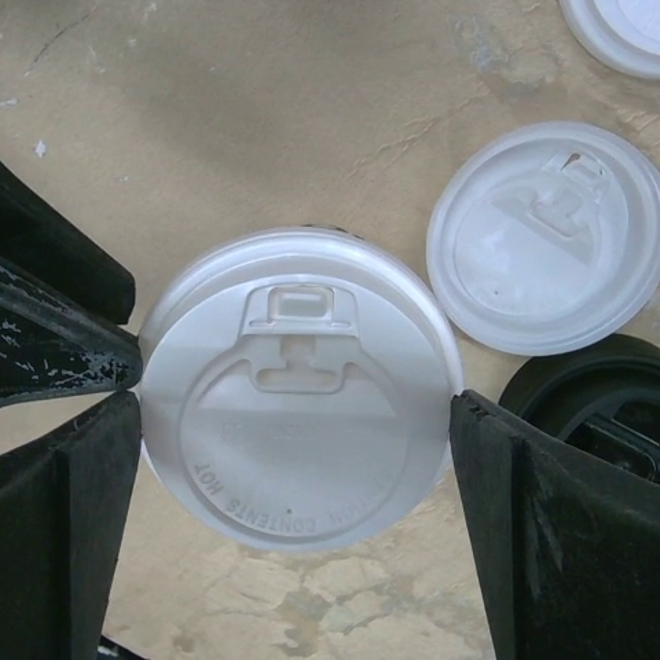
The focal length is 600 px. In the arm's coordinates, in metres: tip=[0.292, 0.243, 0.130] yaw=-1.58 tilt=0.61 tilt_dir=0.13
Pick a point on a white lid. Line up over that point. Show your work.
White lid: pixel (550, 230)
Going straight down, the gripper lands at: (294, 400)
Error right in the image: about 0.093 m
Error up in the image: about 0.030 m
Image right, in the arm's axes = (cos(yaw), sin(yaw)) = (cos(-1.58), sin(-1.58)) = (-0.009, -1.000)
Image up, in the arm's axes = (-sin(yaw), cos(yaw)) = (1.000, -0.009)
Move = error right * image right + error up * image up = 0.093 * (-0.009, -1.000) + 0.030 * (1.000, -0.009) = (0.029, -0.093) m
New position = tip + move = (0.292, 0.243) + (0.029, -0.093) = (0.321, 0.150) m
Length of the move = sqrt(0.029^2 + (-0.093)^2) = 0.097 m
Lined up to begin with (within 0.02 m)? 0.097 >= 0.02, so no
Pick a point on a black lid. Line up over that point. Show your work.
Black lid: pixel (612, 398)
Going straight down, the gripper lands at: (294, 400)
Error right in the image: about 0.112 m
Error up in the image: about -0.029 m
Image right, in the arm's axes = (cos(yaw), sin(yaw)) = (cos(-1.58), sin(-1.58)) = (-0.009, -1.000)
Image up, in the arm's axes = (-sin(yaw), cos(yaw)) = (1.000, -0.009)
Move = error right * image right + error up * image up = 0.112 * (-0.009, -1.000) + (-0.029) * (1.000, -0.009) = (-0.030, -0.112) m
New position = tip + move = (0.292, 0.243) + (-0.030, -0.112) = (0.262, 0.131) m
Length of the move = sqrt((-0.030)^2 + (-0.112)^2) = 0.116 m
Lined up to begin with (within 0.02 m)? 0.116 >= 0.02, so no
